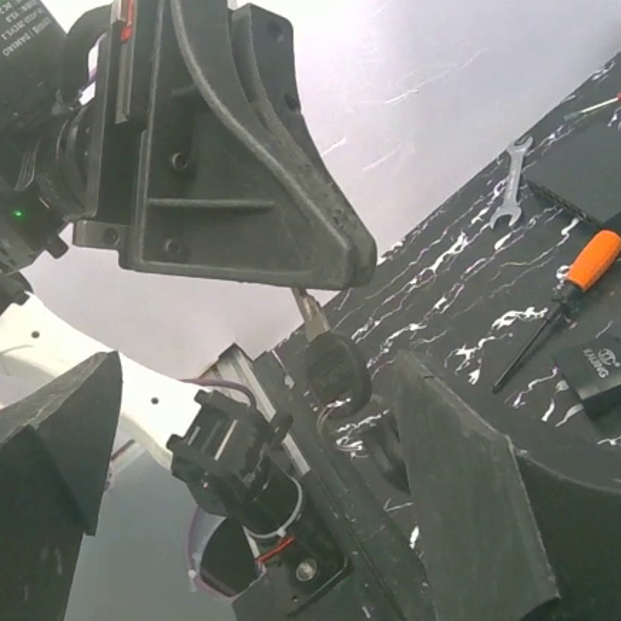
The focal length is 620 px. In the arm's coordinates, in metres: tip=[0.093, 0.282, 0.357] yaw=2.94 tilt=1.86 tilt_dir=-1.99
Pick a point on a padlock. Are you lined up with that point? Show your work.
Padlock: at (603, 372)
Where the gripper would land if lowered straight down: below the picture
Offset right in the picture ≈ 0.105 m
Offset up in the picture ≈ 0.243 m
Picture right, in the arm's axes = (cos(yaw), sin(yaw)) = (cos(2.94), sin(2.94)) = (-0.980, 0.200)
Picture up, in the arm's axes = (-sin(yaw), cos(yaw)) = (-0.200, -0.980)
Move = offset right × picture right + offset up × picture up = 0.105 × (-0.980, 0.200) + 0.243 × (-0.200, -0.980) = (-0.151, -0.217) m
Target = tip + move = (0.093, 0.282) + (-0.151, -0.217) = (-0.058, 0.065) m
Distance to move = √((-0.151)² + (-0.217)²) = 0.264 m
Lined up (within 0.02 m)? 0.264 ≥ 0.02, so no
